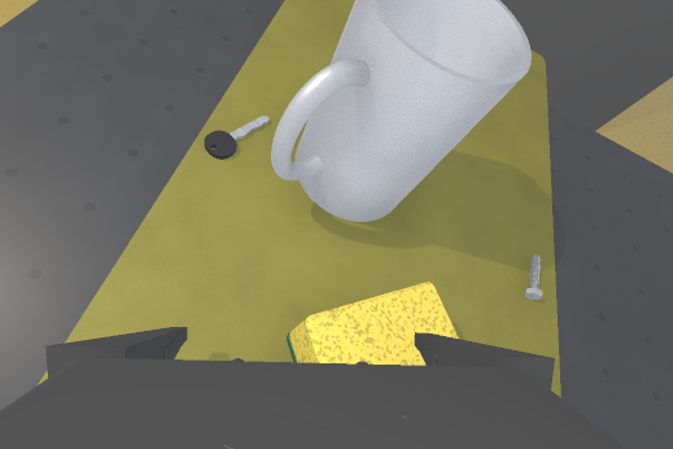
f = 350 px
To point my fingers straight at the key, up or down in my image?
up
Looking at this frame, should the TCP go left to align with the mug? Write 1 for yes and 0 for no.
0
Determine whether the bolt is within 0.4 meters of the end-effector fingertips. Write 1 for yes and 0 for no.
1
how far left-right is the key relative to the hand
[m] Just the number. Count right as positive.
-0.046
